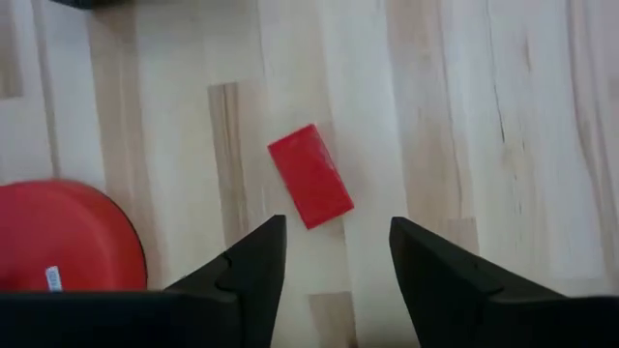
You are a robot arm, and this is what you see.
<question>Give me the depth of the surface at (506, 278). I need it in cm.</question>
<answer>6.4cm</answer>
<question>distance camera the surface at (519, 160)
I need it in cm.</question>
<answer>21.2cm</answer>
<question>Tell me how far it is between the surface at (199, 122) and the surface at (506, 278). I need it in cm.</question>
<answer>21.7cm</answer>
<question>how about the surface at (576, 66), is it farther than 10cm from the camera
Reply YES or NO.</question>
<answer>YES</answer>
